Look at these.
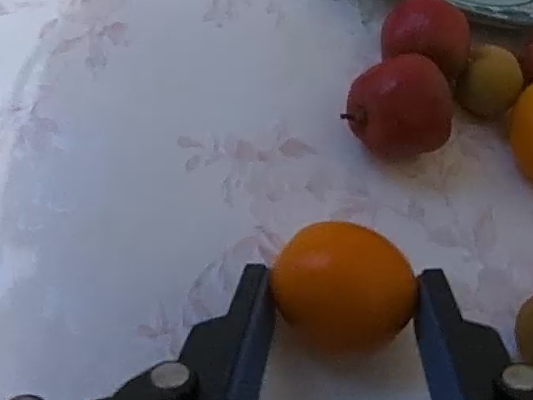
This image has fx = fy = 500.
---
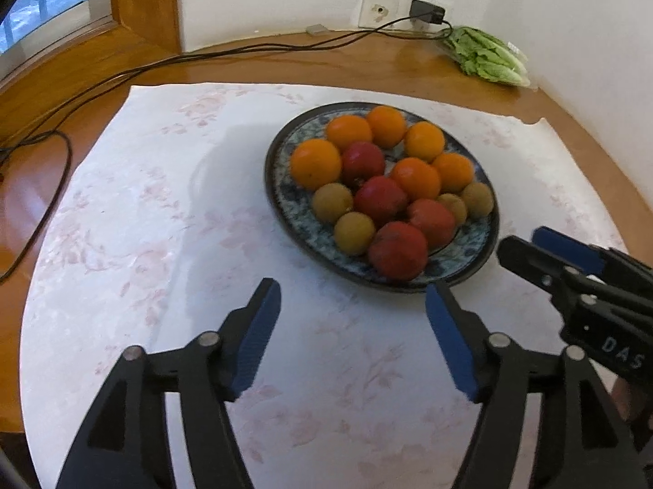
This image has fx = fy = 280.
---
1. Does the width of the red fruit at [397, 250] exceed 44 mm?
No.
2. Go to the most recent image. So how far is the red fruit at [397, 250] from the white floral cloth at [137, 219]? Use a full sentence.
In the real scene, the red fruit at [397, 250] and the white floral cloth at [137, 219] are separated by 172 mm, point to point.
